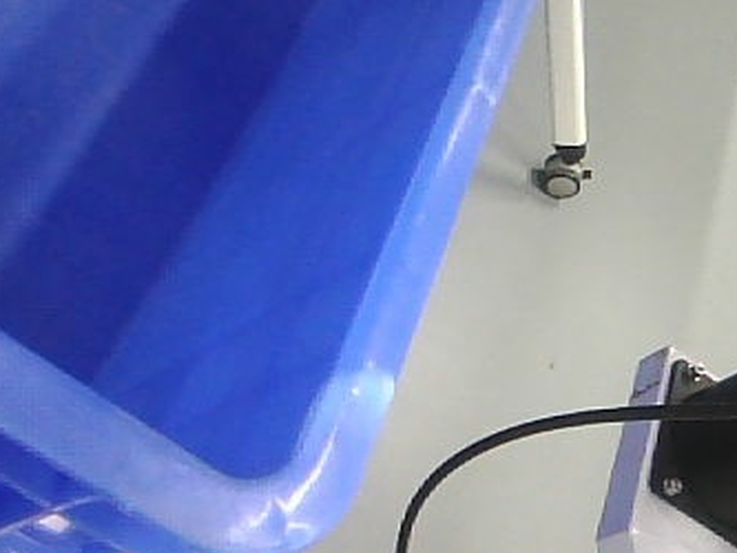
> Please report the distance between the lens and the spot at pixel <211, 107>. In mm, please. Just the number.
436
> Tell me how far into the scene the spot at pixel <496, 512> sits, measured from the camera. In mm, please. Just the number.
1342
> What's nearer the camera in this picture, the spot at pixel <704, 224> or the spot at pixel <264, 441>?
spot at pixel <264, 441>
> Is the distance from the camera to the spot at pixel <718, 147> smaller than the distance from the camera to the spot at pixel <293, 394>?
no
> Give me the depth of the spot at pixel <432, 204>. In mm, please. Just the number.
253
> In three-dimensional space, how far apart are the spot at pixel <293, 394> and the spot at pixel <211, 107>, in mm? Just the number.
234
